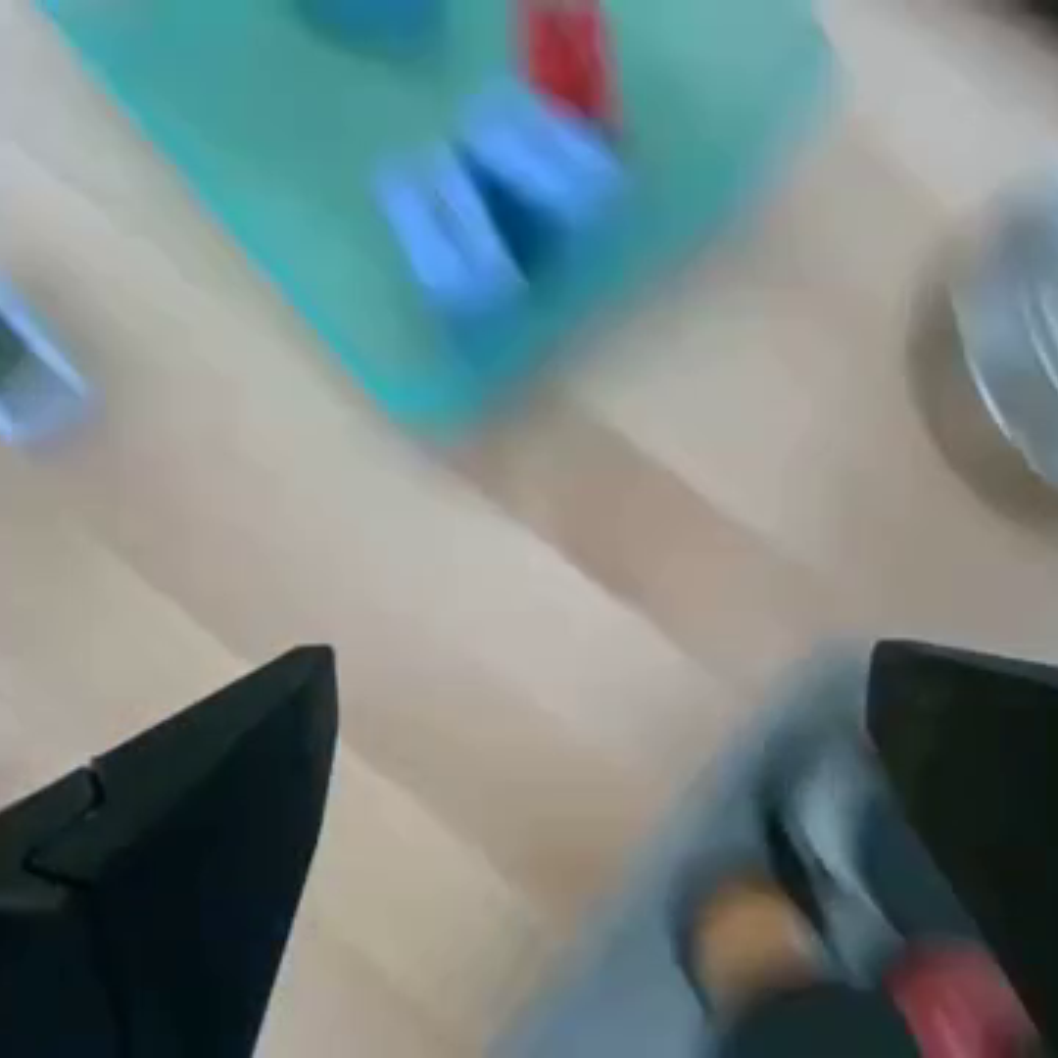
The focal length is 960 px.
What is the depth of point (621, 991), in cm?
29.2
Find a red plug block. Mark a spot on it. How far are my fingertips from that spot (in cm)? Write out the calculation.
Where the fingertips would meet: at (621, 690), depth ~ 10.9 cm
Red plug block: at (577, 89), depth ~ 30.5 cm
Ahead = object depth - fingertip depth = 30.5 - 10.9 = 19.6 cm
Right of the fingertips ~ 0.5 cm
Down from the fingertips ~ -15.9 cm
Straight-line distance = sqrt(ahead**2 + right**2 + down**2) = sqrt(19.6**2 + 0.5**2 + (-15.9)**2) = 25.2 cm
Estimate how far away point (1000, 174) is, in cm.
36.2
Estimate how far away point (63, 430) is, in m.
0.336
